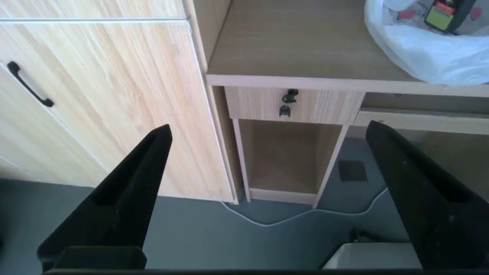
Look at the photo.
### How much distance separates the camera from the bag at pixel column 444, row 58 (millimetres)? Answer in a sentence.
From where the picture was taken, the bag at pixel column 444, row 58 is about 448 mm away.

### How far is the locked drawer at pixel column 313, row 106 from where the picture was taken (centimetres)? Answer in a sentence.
From the viewpoint of this photo, the locked drawer at pixel column 313, row 106 is 56.4 cm away.

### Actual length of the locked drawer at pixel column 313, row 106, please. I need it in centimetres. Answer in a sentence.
Tip to tip, the locked drawer at pixel column 313, row 106 measures about 29.6 cm.

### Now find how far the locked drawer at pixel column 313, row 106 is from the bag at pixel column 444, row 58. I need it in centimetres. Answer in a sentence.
As the crow flies, the bag at pixel column 444, row 58 to the locked drawer at pixel column 313, row 106 is 24.6 cm.

